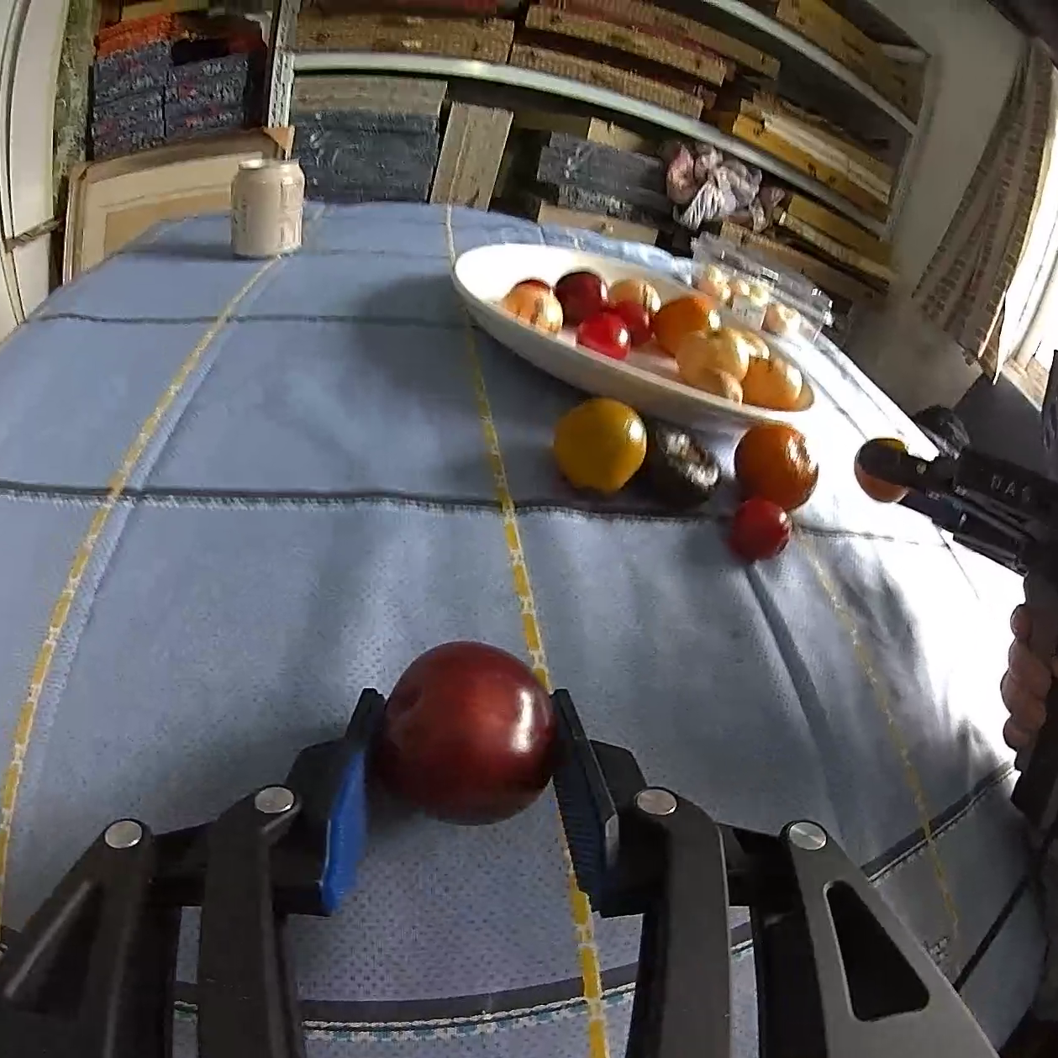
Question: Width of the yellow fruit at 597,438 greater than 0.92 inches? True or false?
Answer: true

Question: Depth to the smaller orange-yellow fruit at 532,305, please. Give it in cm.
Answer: 25.7 centimeters from the camera.

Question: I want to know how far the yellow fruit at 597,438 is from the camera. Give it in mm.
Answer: About 191 millimeters from the camera.

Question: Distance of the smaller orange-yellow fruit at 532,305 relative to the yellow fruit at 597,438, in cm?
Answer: Somewhere around 11.7 centimeters.

